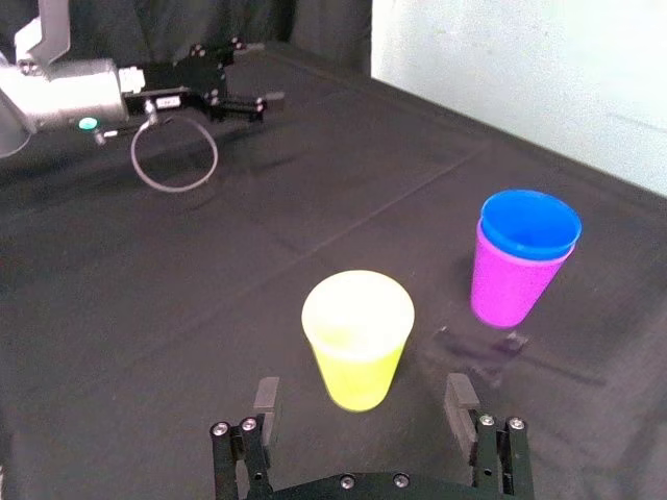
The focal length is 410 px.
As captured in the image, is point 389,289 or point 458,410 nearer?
point 458,410

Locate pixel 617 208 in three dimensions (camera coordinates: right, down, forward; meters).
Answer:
(0.293, -0.050, 0.425)

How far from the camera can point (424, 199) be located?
0.451m

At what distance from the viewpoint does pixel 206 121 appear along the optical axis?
60.2 cm

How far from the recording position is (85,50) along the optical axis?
2.363 feet

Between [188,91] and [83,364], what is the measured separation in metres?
0.259

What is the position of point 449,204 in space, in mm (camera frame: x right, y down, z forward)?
(121, -56, 442)

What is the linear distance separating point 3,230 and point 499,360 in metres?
0.505

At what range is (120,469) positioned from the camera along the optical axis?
0.847ft

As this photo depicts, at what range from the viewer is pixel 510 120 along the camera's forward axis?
2.719 feet

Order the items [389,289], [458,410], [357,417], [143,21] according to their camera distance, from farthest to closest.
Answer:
1. [143,21]
2. [357,417]
3. [389,289]
4. [458,410]

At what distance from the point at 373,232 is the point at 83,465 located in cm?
29.6

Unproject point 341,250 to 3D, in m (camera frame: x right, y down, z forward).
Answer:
(0.004, -0.006, 0.396)

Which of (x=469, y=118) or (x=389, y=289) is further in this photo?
(x=469, y=118)

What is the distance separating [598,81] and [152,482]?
81.0cm

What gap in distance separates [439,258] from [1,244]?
0.443 meters

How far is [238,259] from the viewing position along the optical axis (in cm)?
39.2

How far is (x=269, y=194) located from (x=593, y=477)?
0.381 m

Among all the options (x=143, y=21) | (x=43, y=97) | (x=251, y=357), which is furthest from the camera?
(x=143, y=21)

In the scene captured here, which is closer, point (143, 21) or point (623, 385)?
point (623, 385)

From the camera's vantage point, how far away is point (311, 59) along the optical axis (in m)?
0.773

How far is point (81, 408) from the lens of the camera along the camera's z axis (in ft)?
0.947

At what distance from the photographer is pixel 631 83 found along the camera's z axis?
0.637 meters
